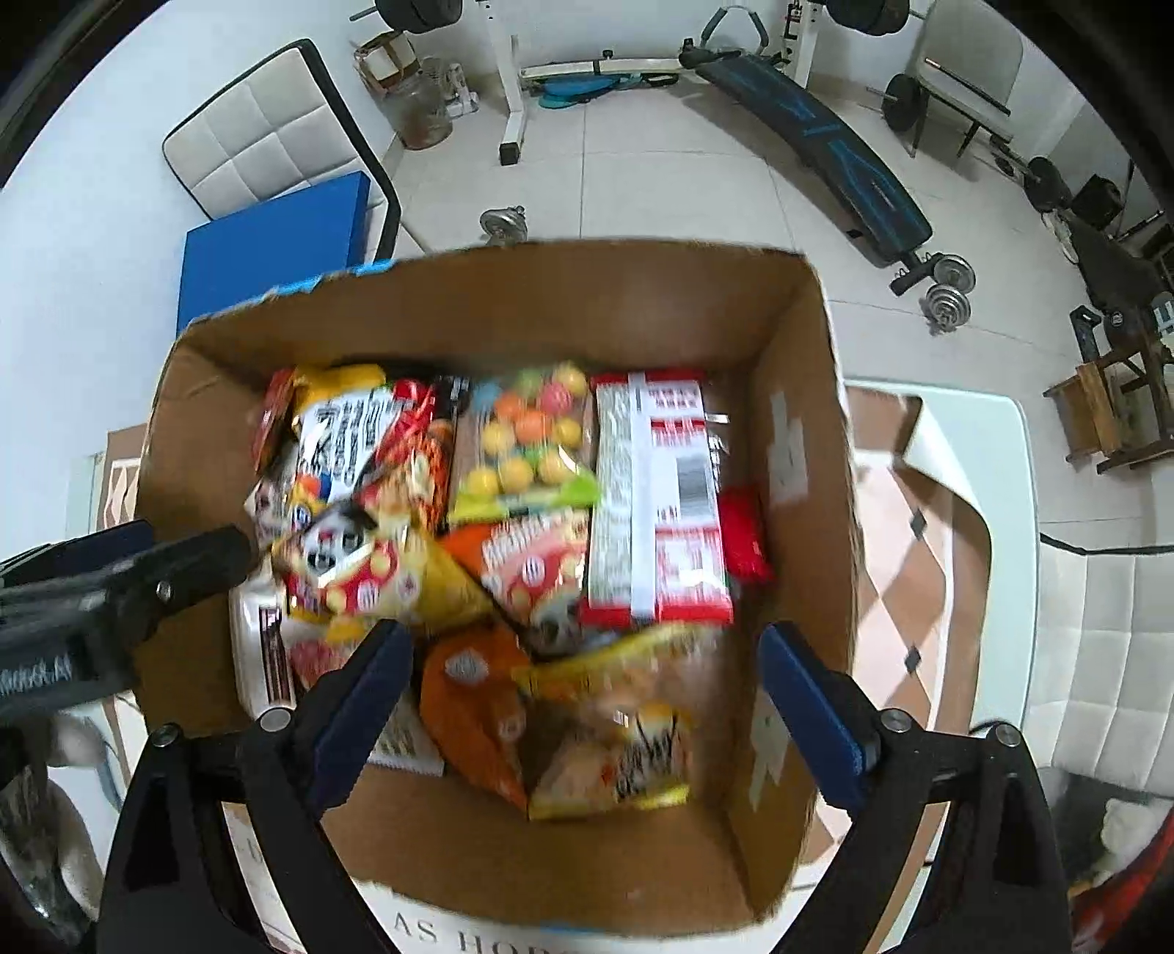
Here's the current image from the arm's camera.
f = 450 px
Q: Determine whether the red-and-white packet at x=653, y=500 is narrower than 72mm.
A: yes
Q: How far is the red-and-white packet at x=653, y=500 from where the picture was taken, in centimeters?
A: 19.8cm
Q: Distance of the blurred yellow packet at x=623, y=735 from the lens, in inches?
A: 6.4in
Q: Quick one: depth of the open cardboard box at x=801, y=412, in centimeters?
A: 15.9cm
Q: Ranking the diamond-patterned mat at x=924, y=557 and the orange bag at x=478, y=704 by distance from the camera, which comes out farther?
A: the diamond-patterned mat
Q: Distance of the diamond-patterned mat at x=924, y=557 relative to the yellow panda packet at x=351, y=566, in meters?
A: 0.311m
